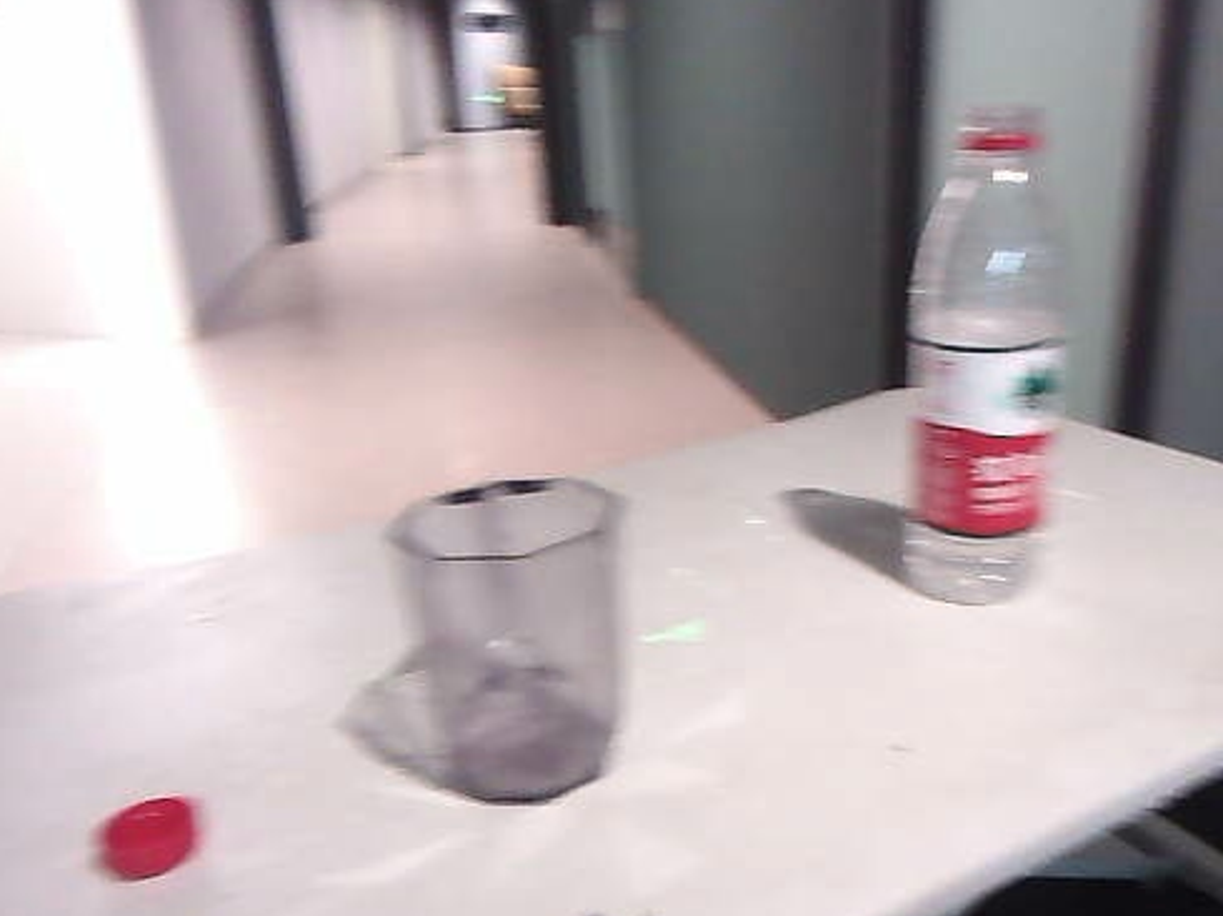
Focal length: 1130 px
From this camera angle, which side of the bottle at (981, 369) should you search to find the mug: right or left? left
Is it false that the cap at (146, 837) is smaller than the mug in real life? no
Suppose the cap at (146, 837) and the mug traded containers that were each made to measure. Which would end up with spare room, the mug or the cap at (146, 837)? the cap
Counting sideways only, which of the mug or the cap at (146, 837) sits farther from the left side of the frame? the mug
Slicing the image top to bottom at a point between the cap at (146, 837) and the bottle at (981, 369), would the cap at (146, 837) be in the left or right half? left
